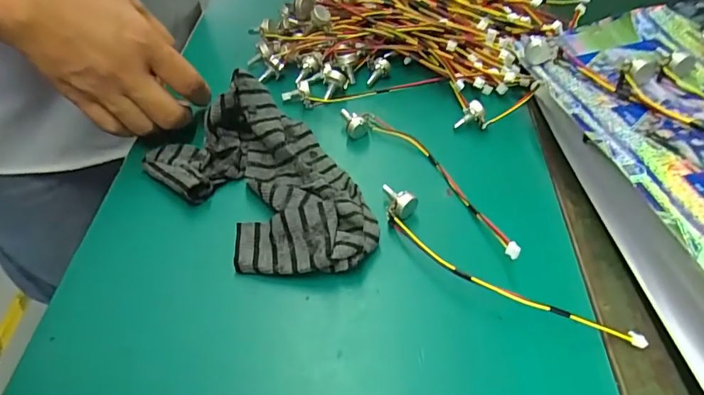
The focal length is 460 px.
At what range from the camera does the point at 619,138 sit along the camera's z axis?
0.256 m

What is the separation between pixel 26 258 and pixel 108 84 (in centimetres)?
35.5

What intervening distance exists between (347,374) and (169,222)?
16.1 centimetres

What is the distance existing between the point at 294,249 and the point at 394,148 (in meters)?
0.121

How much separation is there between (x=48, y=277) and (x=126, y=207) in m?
0.330

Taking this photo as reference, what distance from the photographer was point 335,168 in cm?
32.2

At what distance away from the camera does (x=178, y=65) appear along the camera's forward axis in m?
0.313

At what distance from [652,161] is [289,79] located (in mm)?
273

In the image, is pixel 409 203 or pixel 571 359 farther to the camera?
pixel 409 203

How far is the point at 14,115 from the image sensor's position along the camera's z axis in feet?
1.342

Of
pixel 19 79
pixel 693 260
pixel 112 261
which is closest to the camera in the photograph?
pixel 693 260

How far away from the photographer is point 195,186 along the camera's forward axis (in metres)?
0.296

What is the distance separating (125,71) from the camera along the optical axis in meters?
0.295

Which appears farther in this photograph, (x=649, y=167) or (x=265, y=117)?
(x=265, y=117)

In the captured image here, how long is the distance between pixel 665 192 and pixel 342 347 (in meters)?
0.177

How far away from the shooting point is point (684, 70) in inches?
11.41

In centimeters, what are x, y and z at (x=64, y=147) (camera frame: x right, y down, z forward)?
(-28.1, -4.9, 45.2)

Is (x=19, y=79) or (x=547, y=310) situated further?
(x=19, y=79)

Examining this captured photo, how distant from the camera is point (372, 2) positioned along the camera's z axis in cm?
39.2

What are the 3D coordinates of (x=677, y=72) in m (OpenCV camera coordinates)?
(0.203, -0.078, 0.289)

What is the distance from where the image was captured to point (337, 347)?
241 mm

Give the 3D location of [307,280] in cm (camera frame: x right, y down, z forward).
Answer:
(-2.6, 4.9, 27.0)

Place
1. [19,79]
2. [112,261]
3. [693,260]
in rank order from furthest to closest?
1. [19,79]
2. [112,261]
3. [693,260]
